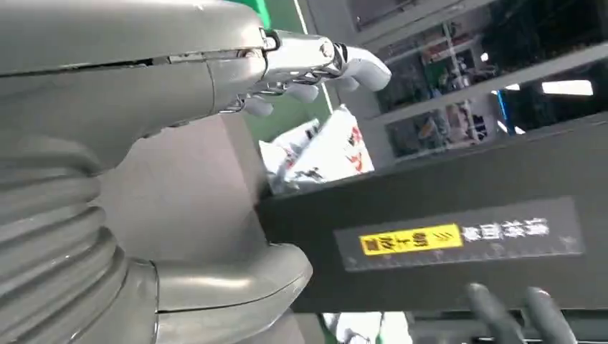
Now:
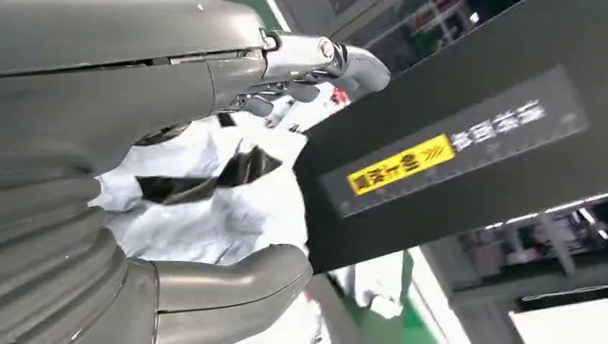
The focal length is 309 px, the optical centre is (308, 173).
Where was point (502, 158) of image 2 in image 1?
[506, 257]
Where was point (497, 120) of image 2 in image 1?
[505, 225]
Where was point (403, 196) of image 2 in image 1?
[408, 266]
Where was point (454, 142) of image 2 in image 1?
[464, 233]
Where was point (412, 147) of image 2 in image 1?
[424, 227]
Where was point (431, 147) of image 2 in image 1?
[442, 232]
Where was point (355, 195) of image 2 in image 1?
[364, 254]
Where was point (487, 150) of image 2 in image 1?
[492, 248]
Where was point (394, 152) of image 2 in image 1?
[407, 227]
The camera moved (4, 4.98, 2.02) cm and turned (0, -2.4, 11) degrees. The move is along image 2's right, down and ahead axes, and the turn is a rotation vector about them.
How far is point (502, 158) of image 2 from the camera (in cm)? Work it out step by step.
Same point in image 1: (506, 257)
Lens distortion: small
With the camera's turn undone = (506, 257) rotated by (0, 2.4, -11) degrees = (538, 218)
Parallax in y = 218 - 158 = 60 px
Pixels from centre = 218 - 173 = 45 px
Depth = (focal length * move down - pixels from centre * move ahead) / parallax = (309 * 4.98 - 45 * 2.02) / 60 = (1538.82 - 90.9) / 60 = 1447.92 / 60 = 24.1 cm
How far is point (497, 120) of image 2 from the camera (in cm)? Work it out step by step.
Same point in image 1: (505, 225)
Lens distortion: small
With the camera's turn undone = (505, 225) rotated by (0, 2.4, -11) degrees = (530, 186)
Parallax in y = 186 - 120 = 66 px
Pixels from centre = 186 - 173 = 13 px
Depth = (focal length * move down - pixels from centre * move ahead) / parallax = (309 * 4.98 - 13 * 2.02) / 66 = (1538.82 - 26.26) / 66 = 1512.56 / 66 = 22.9 cm
